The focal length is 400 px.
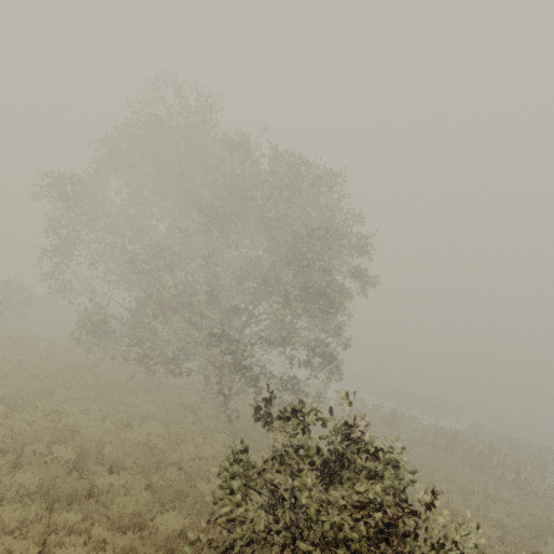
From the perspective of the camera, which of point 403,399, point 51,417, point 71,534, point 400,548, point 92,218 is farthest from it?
point 403,399

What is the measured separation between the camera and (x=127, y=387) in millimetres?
17395

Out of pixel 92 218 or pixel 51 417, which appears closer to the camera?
pixel 51 417

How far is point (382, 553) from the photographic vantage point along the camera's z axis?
4.68 meters

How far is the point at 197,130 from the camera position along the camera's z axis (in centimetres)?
2091

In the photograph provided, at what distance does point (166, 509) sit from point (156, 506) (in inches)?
8.8

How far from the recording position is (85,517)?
7.52 meters

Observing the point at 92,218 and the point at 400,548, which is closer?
the point at 400,548

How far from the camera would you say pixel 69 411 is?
41.2 ft

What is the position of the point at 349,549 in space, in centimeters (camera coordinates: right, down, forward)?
(95, 353, 488)

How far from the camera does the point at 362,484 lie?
5660 millimetres

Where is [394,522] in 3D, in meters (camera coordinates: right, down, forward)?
(1.55, 3.23, 4.94)

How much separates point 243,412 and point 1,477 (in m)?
10.8

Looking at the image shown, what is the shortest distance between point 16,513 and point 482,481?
1940 centimetres

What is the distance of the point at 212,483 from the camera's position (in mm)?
9416

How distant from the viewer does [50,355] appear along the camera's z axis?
20.0 m

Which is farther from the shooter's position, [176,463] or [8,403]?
[8,403]

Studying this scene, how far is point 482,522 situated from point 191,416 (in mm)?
11251

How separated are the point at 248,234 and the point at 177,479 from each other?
38.2 feet

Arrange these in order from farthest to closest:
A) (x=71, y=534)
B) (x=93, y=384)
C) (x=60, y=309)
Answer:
(x=60, y=309)
(x=93, y=384)
(x=71, y=534)

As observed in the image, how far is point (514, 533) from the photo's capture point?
40.9 ft

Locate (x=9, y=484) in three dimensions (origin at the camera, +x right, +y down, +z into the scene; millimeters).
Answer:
(-4959, 3915, 7632)
